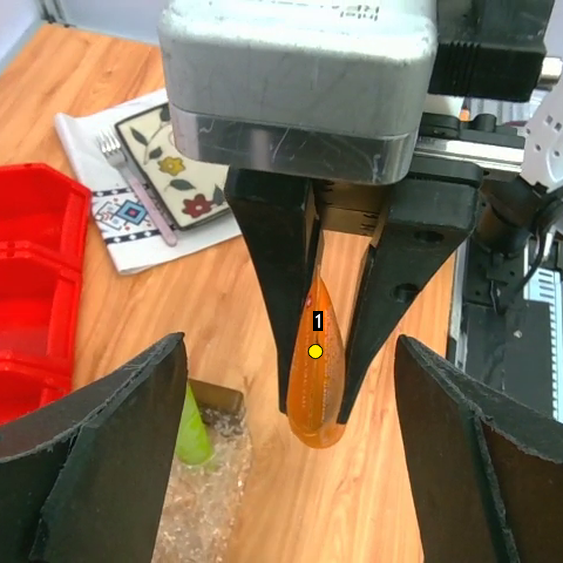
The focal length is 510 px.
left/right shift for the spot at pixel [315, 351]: Right by 8 millimetres.
